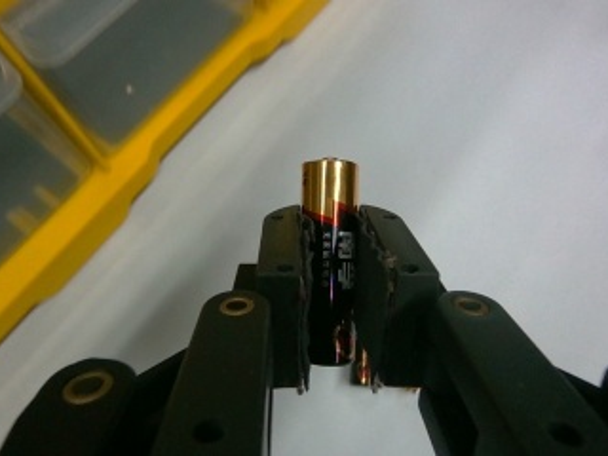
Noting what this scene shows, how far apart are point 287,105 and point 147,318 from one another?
135 millimetres

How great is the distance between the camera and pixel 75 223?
0.582 feet

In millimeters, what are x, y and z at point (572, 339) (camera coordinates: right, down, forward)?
(124, 52, 194)

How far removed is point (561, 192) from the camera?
220mm

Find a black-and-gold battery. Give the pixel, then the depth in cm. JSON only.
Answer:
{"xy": [329, 190], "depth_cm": 9.2}

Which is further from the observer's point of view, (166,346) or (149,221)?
(149,221)

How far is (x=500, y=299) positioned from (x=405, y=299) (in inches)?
5.86

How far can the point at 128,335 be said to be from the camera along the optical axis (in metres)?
0.186

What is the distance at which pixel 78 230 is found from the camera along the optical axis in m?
0.177

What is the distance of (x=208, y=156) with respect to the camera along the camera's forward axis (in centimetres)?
21.9

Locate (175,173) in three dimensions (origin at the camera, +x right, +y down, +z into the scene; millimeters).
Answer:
(-68, -28, 215)

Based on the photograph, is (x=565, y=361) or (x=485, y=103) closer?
(x=565, y=361)

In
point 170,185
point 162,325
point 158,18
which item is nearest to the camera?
point 158,18

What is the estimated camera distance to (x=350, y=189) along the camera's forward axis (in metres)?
0.094

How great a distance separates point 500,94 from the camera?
24.1 cm

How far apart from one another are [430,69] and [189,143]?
0.481 ft

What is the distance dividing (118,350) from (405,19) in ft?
0.813

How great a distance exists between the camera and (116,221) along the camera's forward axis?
197mm
